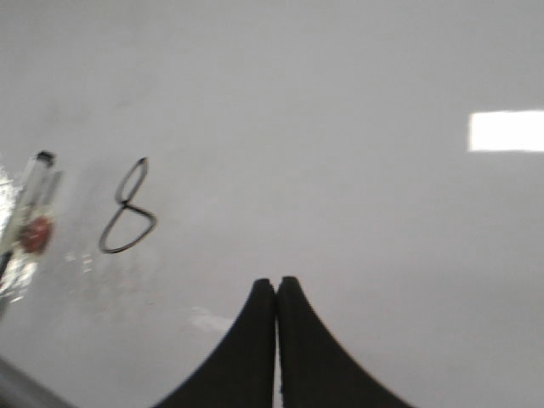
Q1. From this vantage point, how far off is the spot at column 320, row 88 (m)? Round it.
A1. 0.27 meters

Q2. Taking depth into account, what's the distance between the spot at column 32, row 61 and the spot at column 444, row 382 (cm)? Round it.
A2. 50 centimeters

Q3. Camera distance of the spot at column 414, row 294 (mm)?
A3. 193 millimeters

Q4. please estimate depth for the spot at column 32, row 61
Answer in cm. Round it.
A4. 47 centimeters

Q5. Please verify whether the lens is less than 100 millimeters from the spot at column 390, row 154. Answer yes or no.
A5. No

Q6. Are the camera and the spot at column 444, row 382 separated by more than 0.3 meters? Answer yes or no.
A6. No

